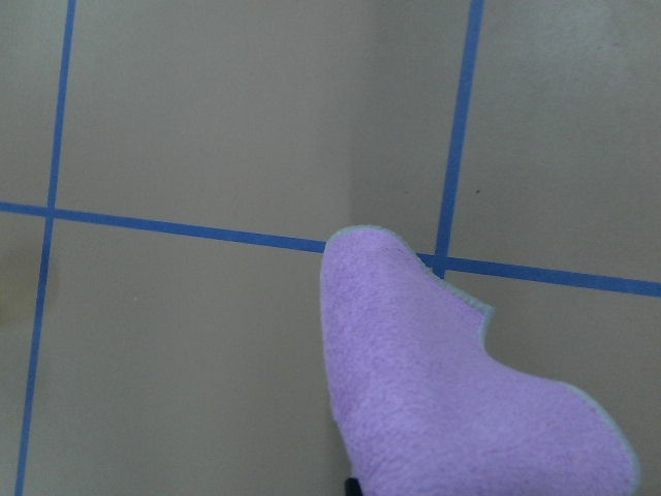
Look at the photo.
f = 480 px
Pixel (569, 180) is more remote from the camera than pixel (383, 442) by 6.6 inches.
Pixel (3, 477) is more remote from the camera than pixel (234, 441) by 3.3 inches.
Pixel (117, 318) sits 18.8 inches from the camera.
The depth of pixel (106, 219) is 19.1 inches.
